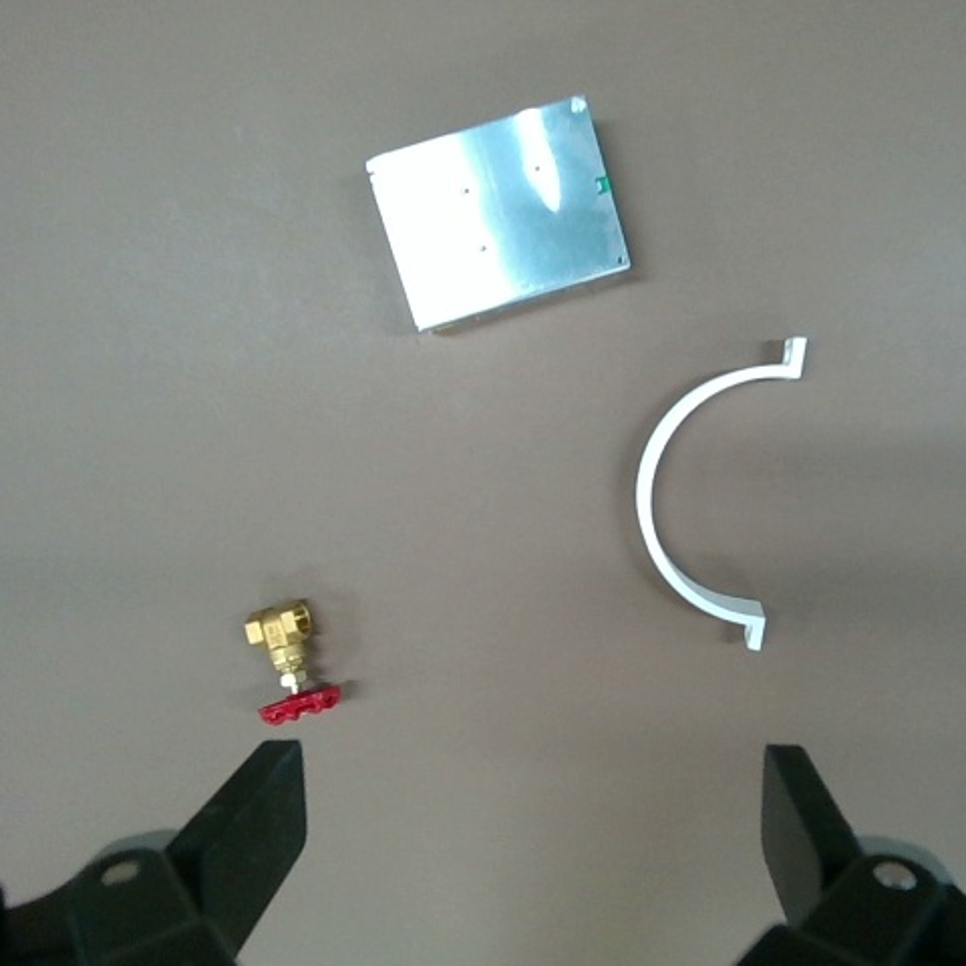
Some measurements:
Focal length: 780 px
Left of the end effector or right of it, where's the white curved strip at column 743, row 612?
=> right
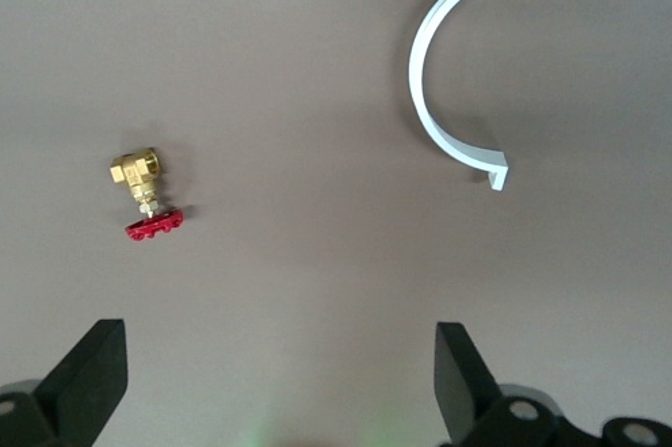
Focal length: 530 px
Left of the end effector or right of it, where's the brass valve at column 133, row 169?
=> left
